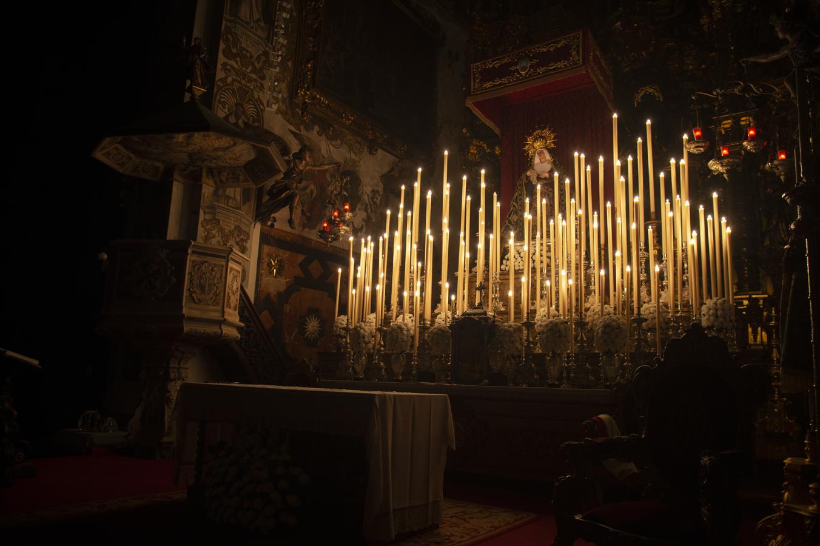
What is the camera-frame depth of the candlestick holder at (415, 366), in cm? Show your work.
Edge pixels: (414, 349), (414, 382)
Real span across the view ≈ 30.7 cm
Span in pixels = 382 - 349 = 33 px
Focal length ≈ 590 px
Distance from the camera = focal length · real span / span in pixels = 590 · 30.7 / 33 = 548.9 cm
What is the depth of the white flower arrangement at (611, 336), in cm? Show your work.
Edge pixels: (611, 315), (611, 353)
Real span across the view ≈ 29.3 cm
Span in pixels = 353 - 315 = 38 px
Distance from the camera = focal length · real span / span in pixels = 590 · 29.3 / 38 = 454.9 cm
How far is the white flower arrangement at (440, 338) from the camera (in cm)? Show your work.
Edge pixels: (438, 324), (438, 357)
Real span across the view ≈ 29.7 cm
Span in pixels = 357 - 324 = 33 px
Distance from the camera = focal length · real span / span in pixels = 590 · 29.7 / 33 = 531.0 cm
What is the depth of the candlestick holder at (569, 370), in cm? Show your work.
Edge pixels: (569, 352), (567, 388)
Real span across the view ≈ 28.0 cm
Span in pixels = √((569 - 567)² + (388 - 352)²) = 36 px
Distance from the camera = focal length · real span / span in pixels = 590 · 28.0 / 36 = 458.9 cm
